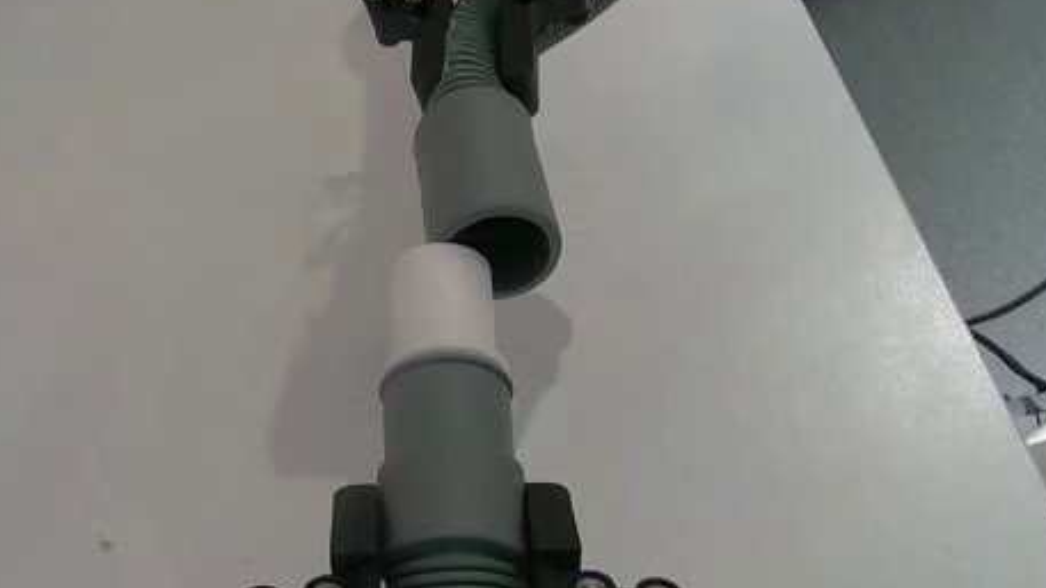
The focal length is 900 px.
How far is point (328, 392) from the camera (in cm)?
35.5
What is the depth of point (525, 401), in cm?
32.9
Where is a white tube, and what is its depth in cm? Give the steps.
Pixel: (438, 282)
Edge pixels: (393, 308), (494, 310)
Apparent size = √((494 − 393)² + (310 − 308)²) = 101 px
True size ≈ 2.0 cm
Distance = focal length × true size ÷ apparent size = 900 × 2.0 ÷ 101 = 17.8 cm
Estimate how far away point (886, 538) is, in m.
0.276
